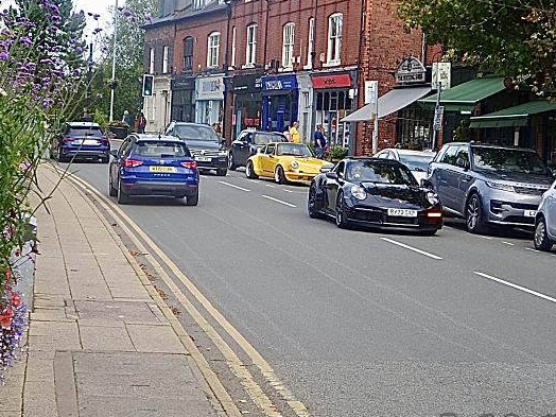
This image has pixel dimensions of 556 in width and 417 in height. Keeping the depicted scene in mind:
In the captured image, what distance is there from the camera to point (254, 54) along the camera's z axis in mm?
59097

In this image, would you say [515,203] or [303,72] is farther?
[303,72]

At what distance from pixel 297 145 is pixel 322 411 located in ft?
96.1

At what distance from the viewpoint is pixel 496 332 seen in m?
10.4

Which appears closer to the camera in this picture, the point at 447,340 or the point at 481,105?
the point at 447,340

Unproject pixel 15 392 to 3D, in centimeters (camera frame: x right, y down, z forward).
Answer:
(-172, 120, 719)

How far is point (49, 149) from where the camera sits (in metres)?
7.69

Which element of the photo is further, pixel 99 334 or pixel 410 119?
pixel 410 119

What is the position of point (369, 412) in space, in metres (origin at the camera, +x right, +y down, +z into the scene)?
(0.62, 1.37, 7.34)

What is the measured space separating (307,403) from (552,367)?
8.05ft

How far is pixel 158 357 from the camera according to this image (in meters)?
8.57

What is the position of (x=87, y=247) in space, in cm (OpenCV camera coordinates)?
(-271, 56, 1562)

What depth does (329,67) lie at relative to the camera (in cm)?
4963

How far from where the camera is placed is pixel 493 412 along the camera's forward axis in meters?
7.40

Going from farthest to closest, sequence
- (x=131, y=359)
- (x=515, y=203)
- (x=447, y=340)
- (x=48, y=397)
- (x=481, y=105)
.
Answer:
(x=481, y=105), (x=515, y=203), (x=447, y=340), (x=131, y=359), (x=48, y=397)

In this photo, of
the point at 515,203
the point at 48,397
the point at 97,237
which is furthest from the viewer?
the point at 515,203

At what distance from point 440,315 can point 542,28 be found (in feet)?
42.7

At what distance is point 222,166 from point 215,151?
628mm

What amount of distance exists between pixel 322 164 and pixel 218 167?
12.9 ft

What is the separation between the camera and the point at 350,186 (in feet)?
66.4

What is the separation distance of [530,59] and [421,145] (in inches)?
800

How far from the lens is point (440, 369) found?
872 cm

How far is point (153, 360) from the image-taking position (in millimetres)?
8453
